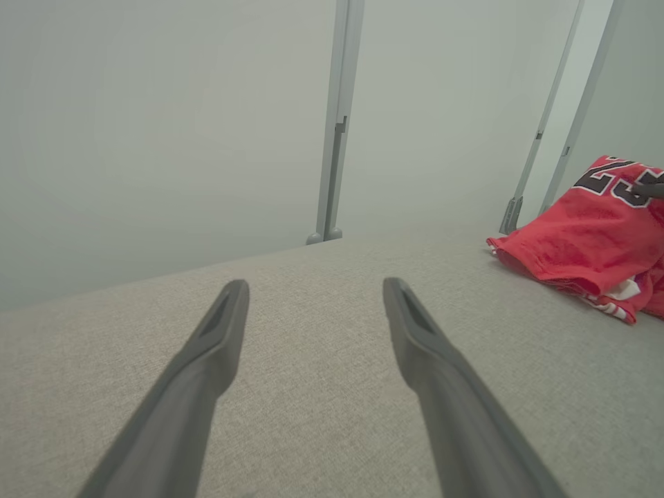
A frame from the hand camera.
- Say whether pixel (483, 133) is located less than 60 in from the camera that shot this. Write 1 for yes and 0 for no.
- 1
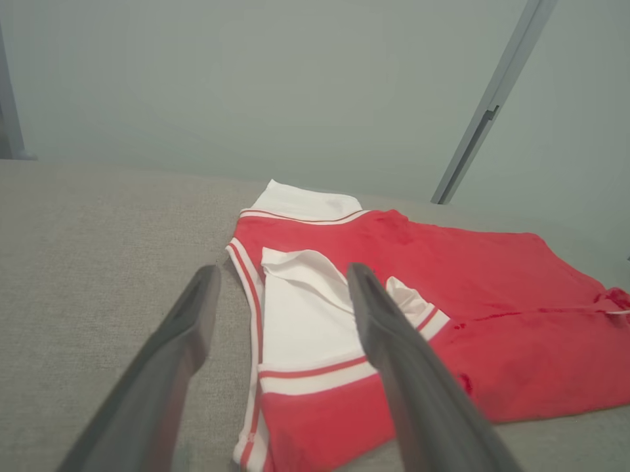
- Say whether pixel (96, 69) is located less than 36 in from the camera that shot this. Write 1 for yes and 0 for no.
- 1
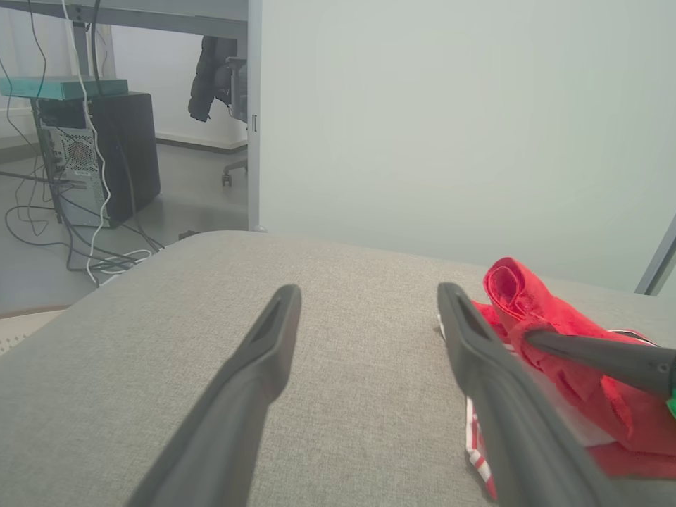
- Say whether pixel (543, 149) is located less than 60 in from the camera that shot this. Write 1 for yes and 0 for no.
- 1
